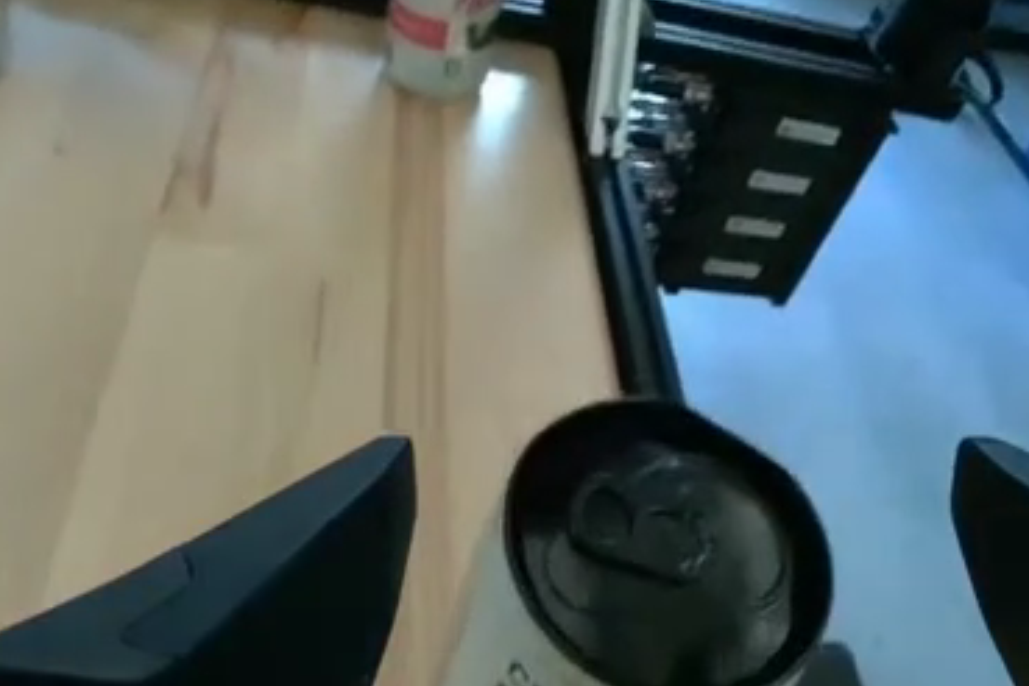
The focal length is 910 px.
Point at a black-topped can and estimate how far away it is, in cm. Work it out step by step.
Position in the image: (648, 612)
Edge pixels: (472, 583), (791, 683)
Size in pixels = √((791 - 472)² + (683 - 583)²) = 334 px
Physical size ≈ 5.0 cm
Distance from the camera = focal length × physical size / size in pixels = 910 × 5.0 / 334 = 13.6 cm
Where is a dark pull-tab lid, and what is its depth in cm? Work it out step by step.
Position in the image: (665, 539)
Edge pixels: (523, 462), (806, 651)
Size in pixels = √((806 - 523)² + (651 - 462)²) = 340 px
Physical size ≈ 5.1 cm
Distance from the camera = focal length × physical size / size in pixels = 910 × 5.1 / 340 = 13.7 cm
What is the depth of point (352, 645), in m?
0.087
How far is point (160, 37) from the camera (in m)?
0.454
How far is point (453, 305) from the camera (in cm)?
38.3
